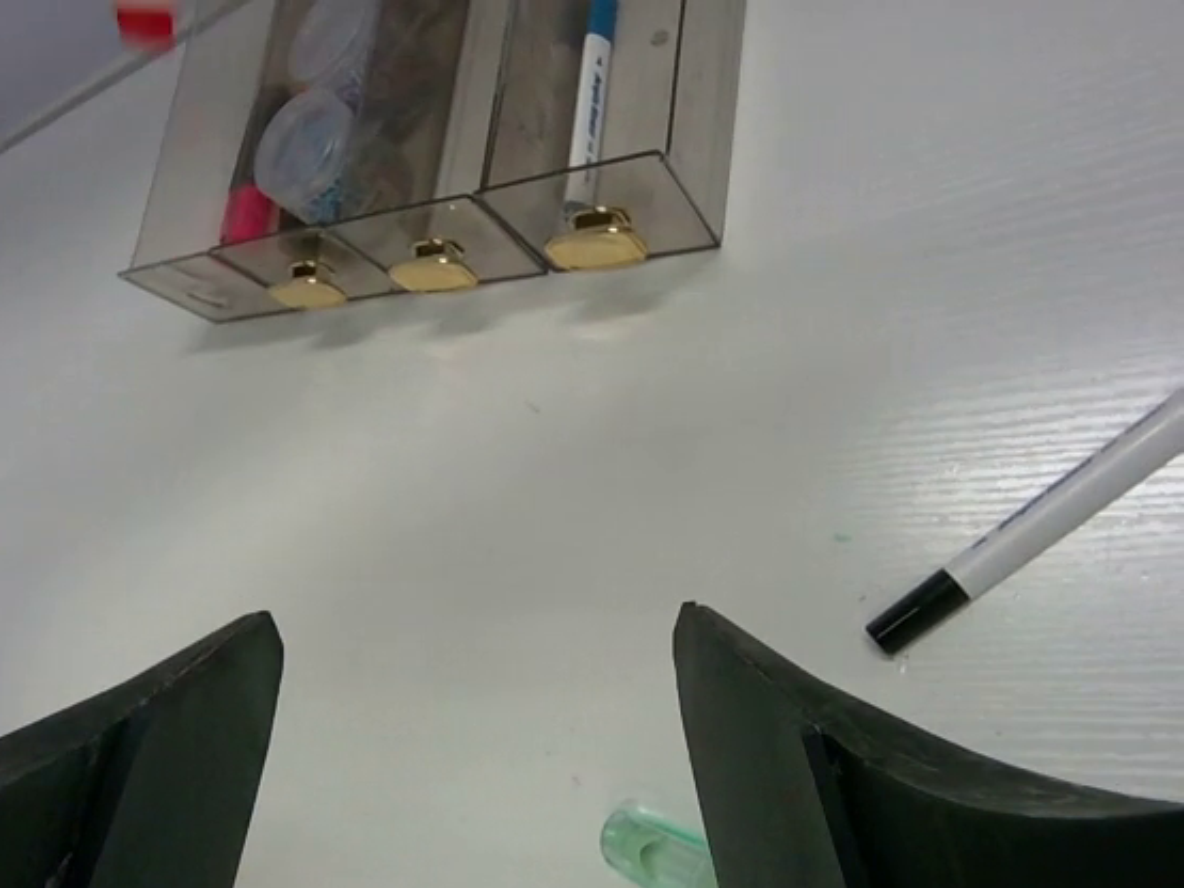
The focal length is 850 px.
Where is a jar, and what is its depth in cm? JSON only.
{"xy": [323, 137], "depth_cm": 41.1}
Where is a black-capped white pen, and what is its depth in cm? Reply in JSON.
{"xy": [1040, 530], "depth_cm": 25.1}
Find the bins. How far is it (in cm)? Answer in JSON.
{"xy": [438, 212], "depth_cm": 34.3}
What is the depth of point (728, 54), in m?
0.354
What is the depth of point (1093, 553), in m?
0.246
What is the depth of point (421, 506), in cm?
38.8
